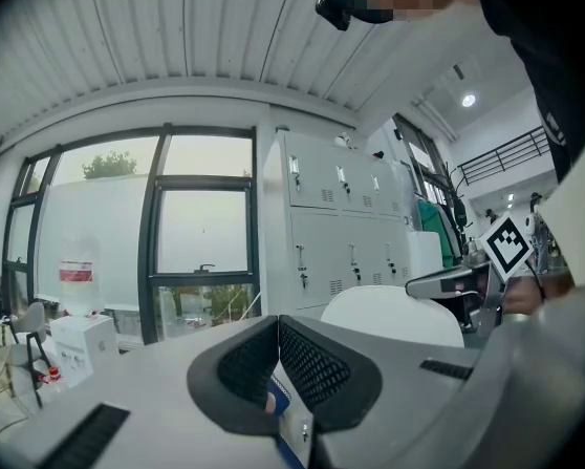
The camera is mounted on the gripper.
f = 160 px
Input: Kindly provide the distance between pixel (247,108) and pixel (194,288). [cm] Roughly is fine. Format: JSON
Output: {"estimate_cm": 178}
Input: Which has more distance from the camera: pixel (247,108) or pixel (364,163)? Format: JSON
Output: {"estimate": "pixel (247,108)"}
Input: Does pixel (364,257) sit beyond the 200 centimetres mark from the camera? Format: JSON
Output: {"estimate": false}
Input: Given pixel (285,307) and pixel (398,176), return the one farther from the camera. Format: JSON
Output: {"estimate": "pixel (398,176)"}
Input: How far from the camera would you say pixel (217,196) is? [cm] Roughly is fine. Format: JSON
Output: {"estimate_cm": 133}
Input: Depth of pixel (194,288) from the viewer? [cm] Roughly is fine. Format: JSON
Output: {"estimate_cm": 116}
